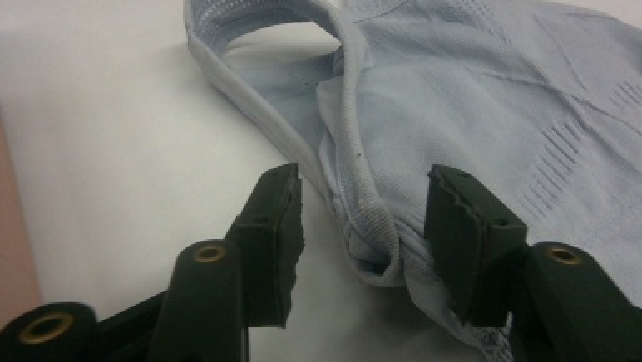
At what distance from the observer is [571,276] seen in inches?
2.46

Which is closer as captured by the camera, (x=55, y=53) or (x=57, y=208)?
(x=57, y=208)

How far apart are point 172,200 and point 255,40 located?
0.129m

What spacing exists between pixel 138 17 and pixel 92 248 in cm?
18.3

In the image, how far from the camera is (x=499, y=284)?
7.6 cm

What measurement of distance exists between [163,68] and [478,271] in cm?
22.5

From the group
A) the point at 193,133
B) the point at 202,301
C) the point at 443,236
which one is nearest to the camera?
the point at 202,301

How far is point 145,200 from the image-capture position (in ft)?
0.575

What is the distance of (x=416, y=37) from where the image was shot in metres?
0.212

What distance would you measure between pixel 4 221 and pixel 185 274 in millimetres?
121

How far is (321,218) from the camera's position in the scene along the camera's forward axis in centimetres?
17.6

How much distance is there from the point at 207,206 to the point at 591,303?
0.508 ft

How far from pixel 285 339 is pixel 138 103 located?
0.158 m

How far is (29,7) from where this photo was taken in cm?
26.0

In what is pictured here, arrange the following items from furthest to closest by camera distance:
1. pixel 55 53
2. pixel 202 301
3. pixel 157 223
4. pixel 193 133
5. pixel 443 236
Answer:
pixel 55 53 → pixel 193 133 → pixel 157 223 → pixel 443 236 → pixel 202 301

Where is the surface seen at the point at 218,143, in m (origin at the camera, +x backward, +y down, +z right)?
(-0.199, -0.020, -0.056)

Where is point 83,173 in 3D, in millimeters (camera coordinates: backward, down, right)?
(-182, -4, -118)

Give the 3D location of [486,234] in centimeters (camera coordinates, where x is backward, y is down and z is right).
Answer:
(-7.5, 1.1, 3.5)

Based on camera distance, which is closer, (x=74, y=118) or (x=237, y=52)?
(x=74, y=118)

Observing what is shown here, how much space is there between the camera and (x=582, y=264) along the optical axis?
0.214 ft

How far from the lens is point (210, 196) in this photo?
0.179 meters

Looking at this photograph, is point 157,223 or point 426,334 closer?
point 426,334

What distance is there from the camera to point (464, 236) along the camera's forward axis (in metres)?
0.082
